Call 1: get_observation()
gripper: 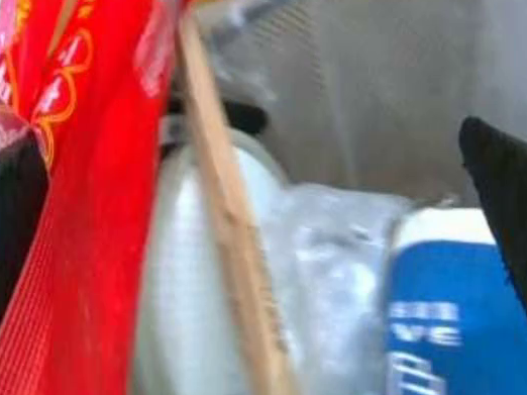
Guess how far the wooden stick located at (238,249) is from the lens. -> 16.1 cm from the camera.
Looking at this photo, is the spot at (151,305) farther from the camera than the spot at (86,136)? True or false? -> true
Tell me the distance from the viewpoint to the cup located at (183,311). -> I'd estimate 17.2 cm.
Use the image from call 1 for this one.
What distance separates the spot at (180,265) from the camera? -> 17.2 cm or so.
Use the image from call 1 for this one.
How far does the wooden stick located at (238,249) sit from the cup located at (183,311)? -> About 2.9 cm, straight-line.
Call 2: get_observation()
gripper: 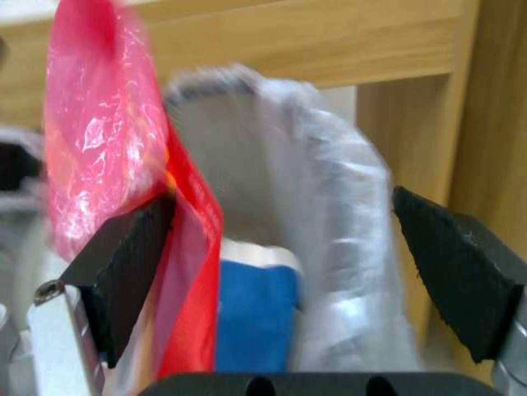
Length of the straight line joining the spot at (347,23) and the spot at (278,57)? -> 7.1 cm
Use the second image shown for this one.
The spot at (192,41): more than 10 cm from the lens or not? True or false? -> true
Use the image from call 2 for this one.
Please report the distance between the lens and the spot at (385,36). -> It's about 26.4 cm away.
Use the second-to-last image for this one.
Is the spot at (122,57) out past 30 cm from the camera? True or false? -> false
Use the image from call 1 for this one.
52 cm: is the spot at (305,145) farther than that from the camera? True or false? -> false
